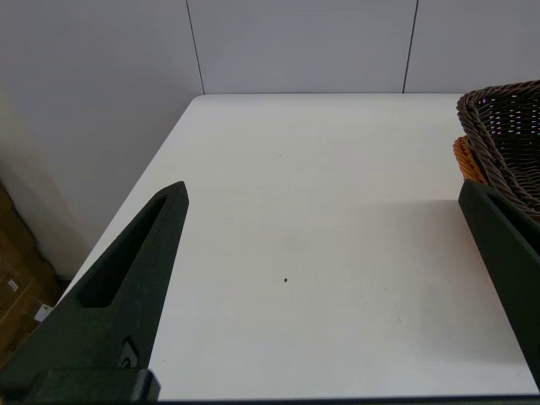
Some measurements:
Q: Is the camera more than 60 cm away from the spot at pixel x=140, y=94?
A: Yes
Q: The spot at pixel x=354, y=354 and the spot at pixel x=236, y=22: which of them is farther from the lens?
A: spot at pixel x=236, y=22
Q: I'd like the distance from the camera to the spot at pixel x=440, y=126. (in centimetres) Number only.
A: 60.1
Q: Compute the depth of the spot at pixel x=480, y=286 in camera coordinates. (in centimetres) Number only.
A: 34.0
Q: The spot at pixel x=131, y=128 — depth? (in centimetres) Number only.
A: 82.5
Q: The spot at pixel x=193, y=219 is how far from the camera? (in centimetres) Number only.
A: 44.9
